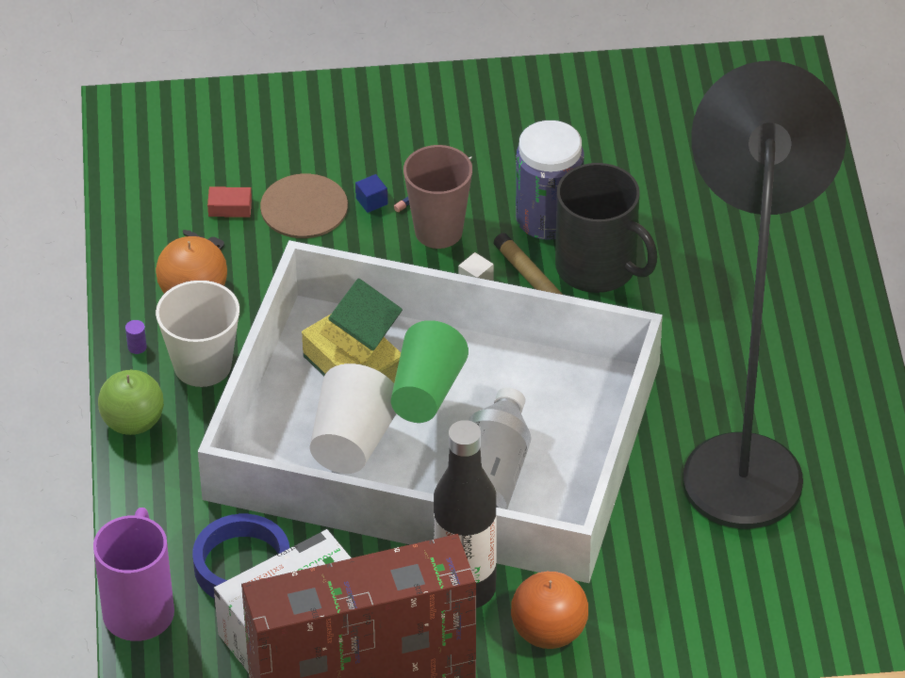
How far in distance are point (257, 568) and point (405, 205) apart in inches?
22.62

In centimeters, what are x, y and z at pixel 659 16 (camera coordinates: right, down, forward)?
(30.0, -46.7, 491.7)

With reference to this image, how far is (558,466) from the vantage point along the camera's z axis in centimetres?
343.1

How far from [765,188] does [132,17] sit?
1952 millimetres

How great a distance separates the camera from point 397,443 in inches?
135.92

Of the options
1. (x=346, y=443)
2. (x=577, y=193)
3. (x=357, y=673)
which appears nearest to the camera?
(x=357, y=673)

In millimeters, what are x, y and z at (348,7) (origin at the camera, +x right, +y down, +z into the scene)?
(-151, -483, 4935)

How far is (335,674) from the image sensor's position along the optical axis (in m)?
3.156

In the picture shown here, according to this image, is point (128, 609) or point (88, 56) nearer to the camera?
point (128, 609)

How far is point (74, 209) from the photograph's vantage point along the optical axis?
466.1cm

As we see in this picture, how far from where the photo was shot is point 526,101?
3793 millimetres

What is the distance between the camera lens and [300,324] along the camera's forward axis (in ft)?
11.693

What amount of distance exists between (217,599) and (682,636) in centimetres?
45.2

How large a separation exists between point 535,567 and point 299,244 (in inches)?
17.81

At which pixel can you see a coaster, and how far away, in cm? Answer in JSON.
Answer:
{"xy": [304, 205], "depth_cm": 368.0}

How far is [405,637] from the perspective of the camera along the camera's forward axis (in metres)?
3.145

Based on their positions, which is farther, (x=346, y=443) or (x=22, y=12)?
(x=22, y=12)

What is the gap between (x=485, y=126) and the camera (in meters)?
3.766
